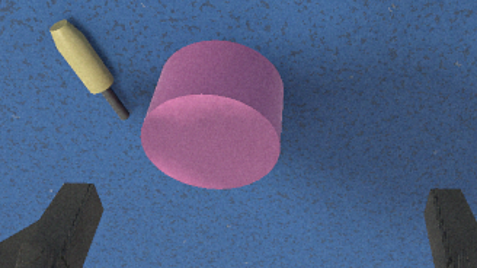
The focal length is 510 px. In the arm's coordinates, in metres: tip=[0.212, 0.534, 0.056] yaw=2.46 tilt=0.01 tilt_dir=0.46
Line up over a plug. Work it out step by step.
Plug: at (86, 63)
Going straight down, the gripper lands at: (276, 49)
Error right in the image ≈ -0.066 m
Error up in the image ≈ -0.001 m
Image right, in the arm's axes = (cos(yaw), sin(yaw)) = (cos(2.46), sin(2.46)) = (-0.777, 0.630)
Image up, in the arm's axes = (-sin(yaw), cos(yaw)) = (-0.630, -0.777)
Move = error right * image right + error up * image up = -0.066 * (-0.777, 0.630) + (-0.001) * (-0.630, -0.777) = (0.052, -0.041) m
Goal = tip + move = (0.212, 0.534) + (0.052, -0.041) = (0.264, 0.493) m
Distance to move = sqrt(0.052^2 + (-0.041)^2) = 0.066 m
Already lined up (within 0.02 m)? 0.066 >= 0.02, so no
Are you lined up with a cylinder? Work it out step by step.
Cylinder: at (215, 115)
Going straight down, the gripper lands at: (276, 49)
Error right in the image ≈ -0.018 m
Error up in the image ≈ -0.006 m
Image right, in the arm's axes = (cos(yaw), sin(yaw)) = (cos(2.46), sin(2.46)) = (-0.777, 0.630)
Image up, in the arm's axes = (-sin(yaw), cos(yaw)) = (-0.630, -0.777)
Move = error right * image right + error up * image up = -0.018 * (-0.777, 0.630) + (-0.006) * (-0.630, -0.777) = (0.018, -0.007) m
Goal = tip + move = (0.212, 0.534) + (0.018, -0.007) = (0.230, 0.527) m
Distance to move = sqrt(0.018^2 + (-0.007)^2) = 0.019 m
Lined up (within 0.02 m)? 0.019 < 0.02, so yes
